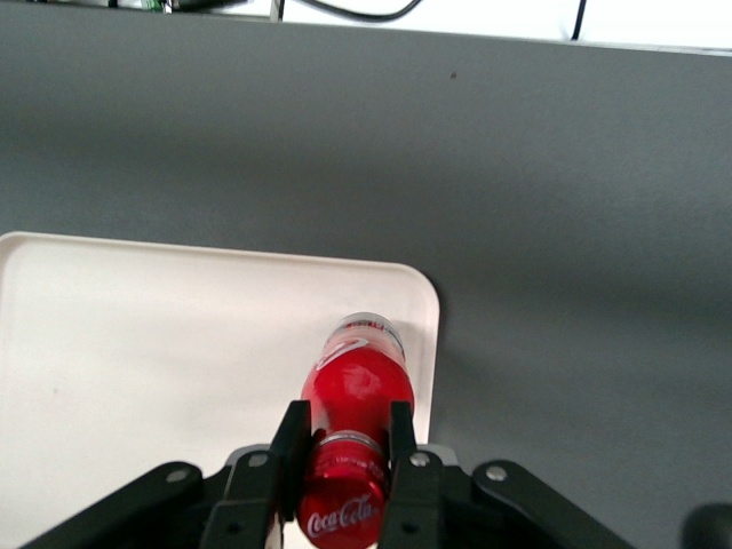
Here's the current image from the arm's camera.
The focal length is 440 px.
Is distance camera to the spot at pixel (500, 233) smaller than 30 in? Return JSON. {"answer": true}
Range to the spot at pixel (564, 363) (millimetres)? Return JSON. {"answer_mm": 324}
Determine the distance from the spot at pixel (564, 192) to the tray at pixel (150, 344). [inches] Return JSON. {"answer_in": 13.5}
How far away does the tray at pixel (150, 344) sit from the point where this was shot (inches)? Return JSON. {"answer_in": 13.9}
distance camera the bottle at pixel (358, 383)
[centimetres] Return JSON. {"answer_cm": 15.8}
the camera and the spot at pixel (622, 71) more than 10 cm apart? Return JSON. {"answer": true}
